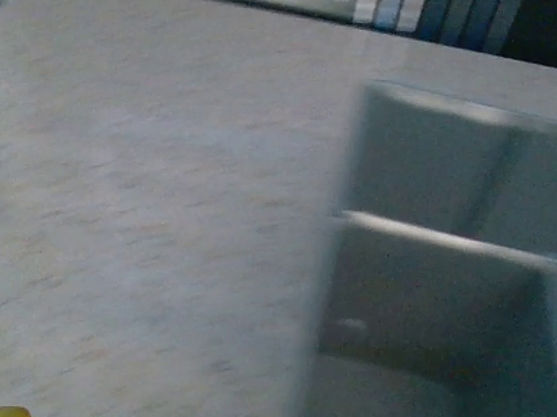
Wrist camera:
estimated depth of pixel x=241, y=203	264 mm
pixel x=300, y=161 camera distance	295 mm
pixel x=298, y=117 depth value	328 mm
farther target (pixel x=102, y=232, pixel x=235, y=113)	pixel x=235, y=113
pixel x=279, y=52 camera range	387 mm
